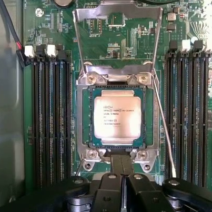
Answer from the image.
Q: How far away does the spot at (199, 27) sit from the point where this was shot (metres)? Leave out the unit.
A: 0.189
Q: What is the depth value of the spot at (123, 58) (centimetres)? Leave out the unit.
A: 19.4
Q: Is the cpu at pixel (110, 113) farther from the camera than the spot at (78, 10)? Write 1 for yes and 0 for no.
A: 1
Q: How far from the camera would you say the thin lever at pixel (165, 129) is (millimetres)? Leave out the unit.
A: 191
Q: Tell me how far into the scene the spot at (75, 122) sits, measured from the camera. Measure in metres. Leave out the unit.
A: 0.199
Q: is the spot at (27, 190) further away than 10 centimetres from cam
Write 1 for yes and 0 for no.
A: 1
